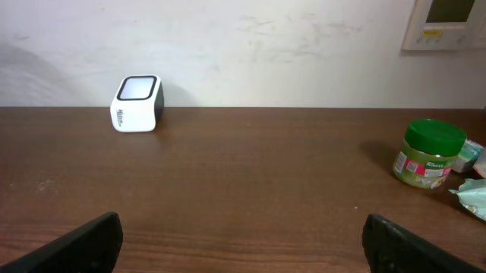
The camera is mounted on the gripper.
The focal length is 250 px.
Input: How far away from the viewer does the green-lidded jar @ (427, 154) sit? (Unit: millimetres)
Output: 328 mm, roughly.
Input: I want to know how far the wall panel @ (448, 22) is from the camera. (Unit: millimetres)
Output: Roughly 506 mm from the viewpoint.
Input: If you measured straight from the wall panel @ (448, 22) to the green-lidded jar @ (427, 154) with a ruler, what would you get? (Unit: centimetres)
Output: I'd say 36.2 cm.
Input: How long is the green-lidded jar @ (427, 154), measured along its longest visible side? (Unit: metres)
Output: It comes to about 0.099 m.
